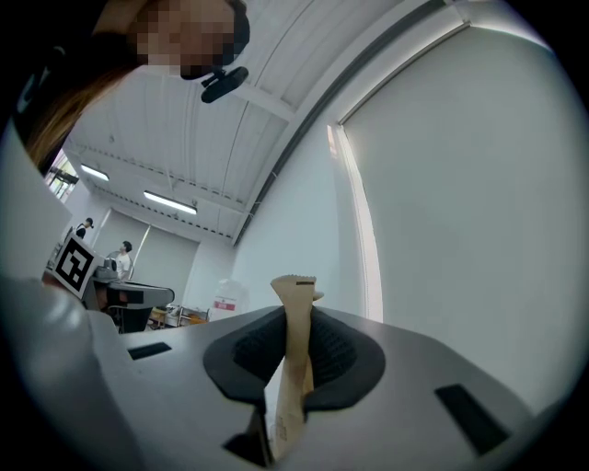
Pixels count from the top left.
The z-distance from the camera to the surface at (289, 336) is 3.8 inches.
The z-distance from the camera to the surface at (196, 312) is 132.0 inches.
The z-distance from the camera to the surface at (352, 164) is 30.1 inches.
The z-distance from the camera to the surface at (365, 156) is 28.1 inches.
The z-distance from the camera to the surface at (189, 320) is 124.8 inches.
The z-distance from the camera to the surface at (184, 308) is 127.7 inches.
